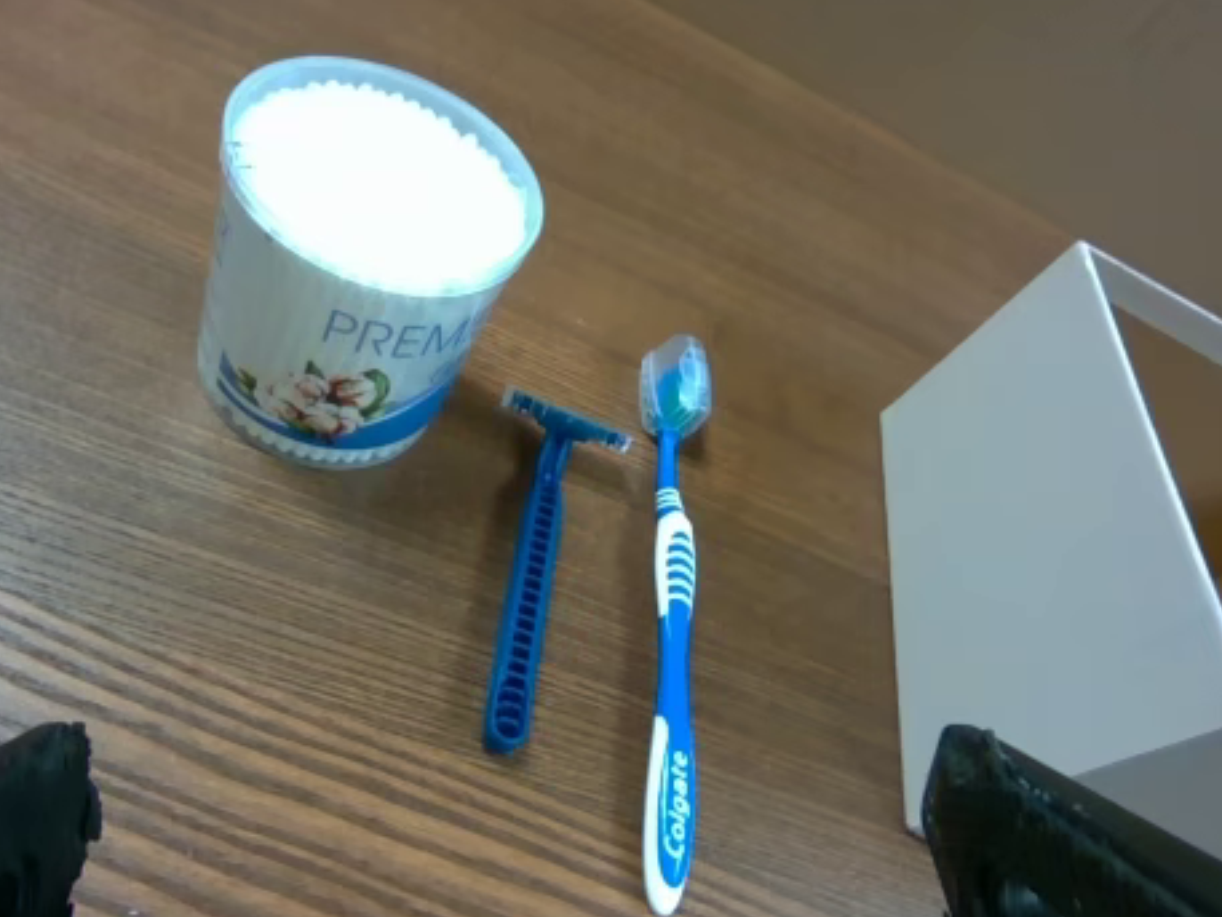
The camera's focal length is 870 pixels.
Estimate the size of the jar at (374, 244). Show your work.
Real size ~ 11.0 cm
Edge pixels: (350, 468), (394, 66)
Apparent size = sqrt((394 - 350)**2 + (468 - 66)**2) = 404 px
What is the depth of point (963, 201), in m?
0.555
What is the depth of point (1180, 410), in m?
0.337
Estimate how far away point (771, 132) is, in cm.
50.3
